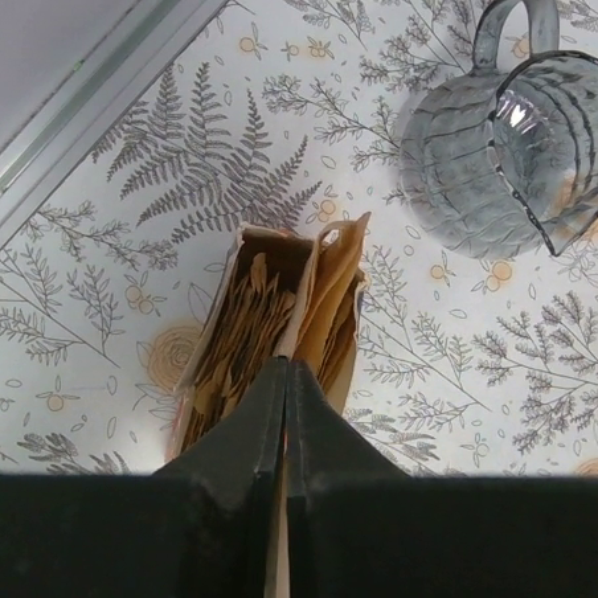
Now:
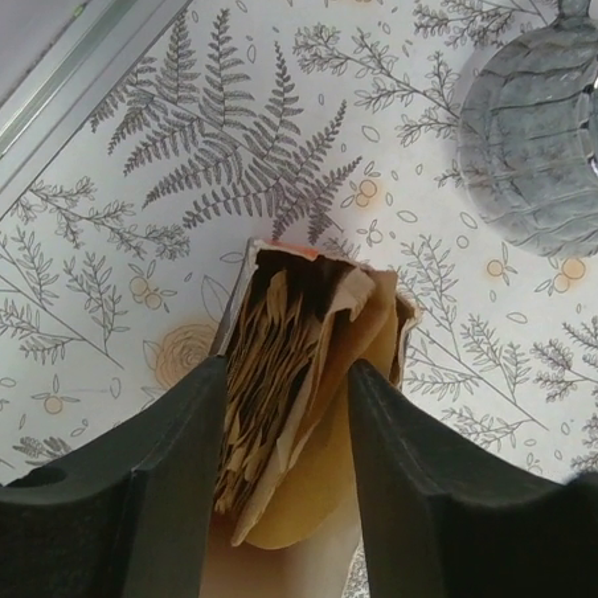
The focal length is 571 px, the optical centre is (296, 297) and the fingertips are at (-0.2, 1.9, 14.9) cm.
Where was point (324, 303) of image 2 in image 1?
[295, 279]
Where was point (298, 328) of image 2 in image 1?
[276, 297]
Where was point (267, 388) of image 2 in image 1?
[253, 347]
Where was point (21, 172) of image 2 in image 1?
[29, 198]
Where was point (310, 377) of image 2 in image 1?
[291, 334]
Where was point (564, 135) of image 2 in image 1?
[478, 153]
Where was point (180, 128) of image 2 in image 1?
[169, 159]
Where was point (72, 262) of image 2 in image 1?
[74, 274]
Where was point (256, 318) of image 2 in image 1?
[242, 289]
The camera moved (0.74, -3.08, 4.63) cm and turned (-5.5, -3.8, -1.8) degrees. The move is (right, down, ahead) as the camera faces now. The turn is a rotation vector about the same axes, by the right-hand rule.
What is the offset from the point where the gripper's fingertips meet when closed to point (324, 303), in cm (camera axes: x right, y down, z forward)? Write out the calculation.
Match in image 1: (295, 279)
Lens distortion: small
Corrected for the turn = (295, 279) rotated by (5.5, 3.8, 1.8) degrees = (335, 224)
Parallax in y = 224 - 303 = -79 px
Pixels from centre = 224 - 297 = -73 px
Depth = (focal length * move down - pixels from centre * move ahead) / parallax = (571 * (-3.08) - (-73) * 4.63) / (-79) = (-1758.68 - (-337.99)) / (-79) = -1420.69 / (-79) = 18.0 cm
Right of the camera = (x - centre x) * depth / focal length = (324 - 296) * 18.0 / 571 = 0.9 cm
Down from the camera = (y - centre y) * depth / focal length = (303 - 297) * 18.0 / 571 = 0.2 cm
Offset = (right, down, depth) - fingertips = (0.9, 0.2, 18.0) - (-0.2, 1.9, 14.9) = (1.1, -1.7, 3.1) cm
Between the fingers? no
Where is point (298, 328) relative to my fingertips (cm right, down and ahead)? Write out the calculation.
Match in image 1: (276, 297)
Lens distortion: small
Corrected for the turn = (276, 297) rotated by (5.5, 3.8, 1.8) degrees = (315, 242)
Parallax in y = 242 - 328 = -86 px
Pixels from centre = 242 - 297 = -55 px
Depth = (focal length * move down - pixels from centre * move ahead) / parallax = (571 * (-3.08) - (-55) * 4.63) / (-86) = (-1758.68 - (-254.65)) / (-86) = -1504.03 / (-86) = 17.5 cm
Right of the camera = (x - centre x) * depth / focal length = (298 - 296) * 17.5 / 571 = 0.1 cm
Down from the camera = (y - centre y) * depth / focal length = (328 - 297) * 17.5 / 571 = 1.0 cm
Offset = (right, down, depth) - fingertips = (0.1, 1.0, 17.5) - (-0.2, 1.9, 14.9) = (0.3, -0.9, 2.6) cm
Between the fingers? no
